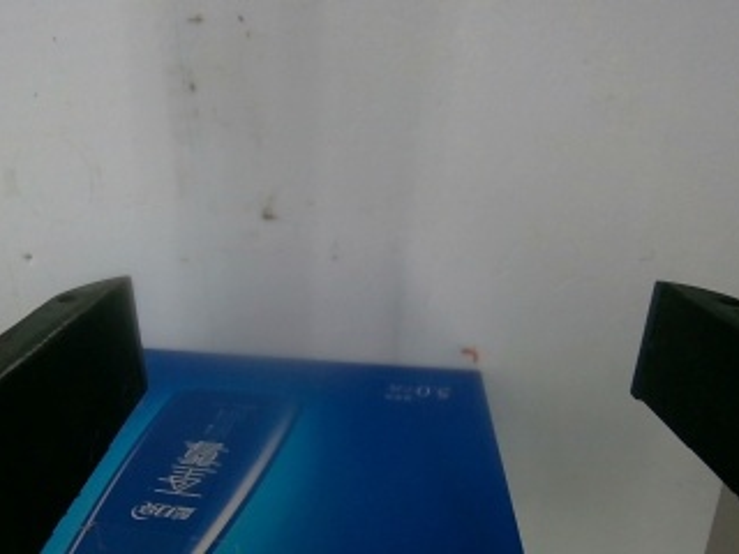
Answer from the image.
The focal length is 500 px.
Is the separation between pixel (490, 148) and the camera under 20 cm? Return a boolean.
False
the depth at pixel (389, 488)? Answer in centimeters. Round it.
It's roughly 19 cm from the lens.
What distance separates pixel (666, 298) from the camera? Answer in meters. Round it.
Around 0.09 m.
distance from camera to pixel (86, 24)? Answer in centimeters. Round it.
The depth is 25 cm.
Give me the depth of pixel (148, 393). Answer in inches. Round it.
Approximately 10 in.
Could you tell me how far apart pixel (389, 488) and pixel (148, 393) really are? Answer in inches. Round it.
5 in or so.
